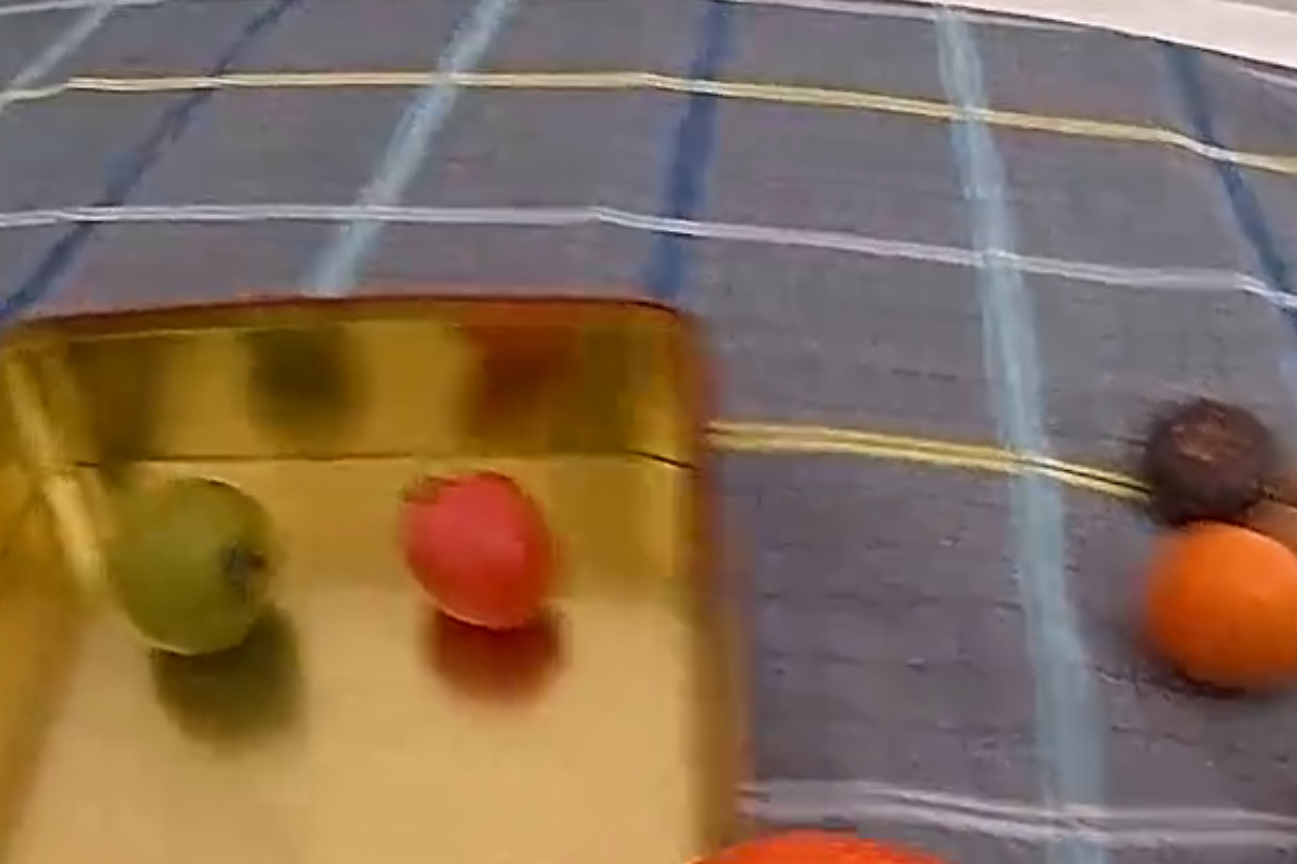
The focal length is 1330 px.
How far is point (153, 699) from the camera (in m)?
0.26
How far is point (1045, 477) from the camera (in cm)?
34.1
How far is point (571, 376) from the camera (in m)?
0.31
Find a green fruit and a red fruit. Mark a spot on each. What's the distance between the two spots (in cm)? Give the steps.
Green fruit: at (185, 549), depth ≈ 25.3 cm
Red fruit: at (483, 560), depth ≈ 27.1 cm
Offset across the image ≈ 6.1 cm
Depth offset = 27.1 − 25.3 = 1.8 cm
Straight-line distance = √(offset across the image² + depth offset²) = √(6.1² + 1.8²) = 6.4 cm
